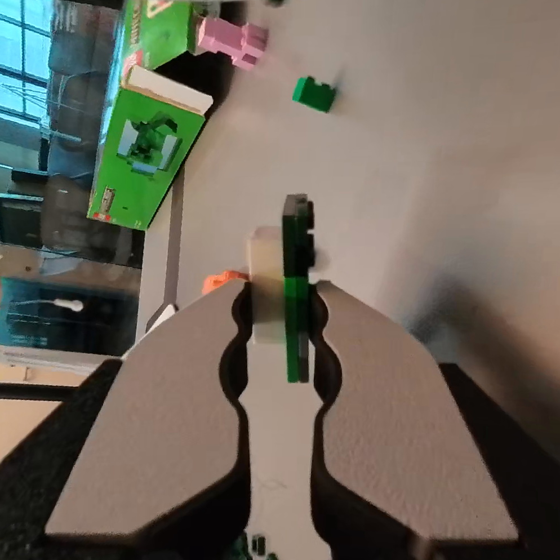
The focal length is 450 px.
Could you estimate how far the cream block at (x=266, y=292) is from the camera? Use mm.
127

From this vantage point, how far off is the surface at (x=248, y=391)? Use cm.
24.0

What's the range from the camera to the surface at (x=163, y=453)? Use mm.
72

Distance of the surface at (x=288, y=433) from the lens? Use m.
0.196

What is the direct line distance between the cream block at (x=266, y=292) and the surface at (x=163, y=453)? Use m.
0.062

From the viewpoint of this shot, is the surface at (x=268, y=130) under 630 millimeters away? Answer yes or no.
yes

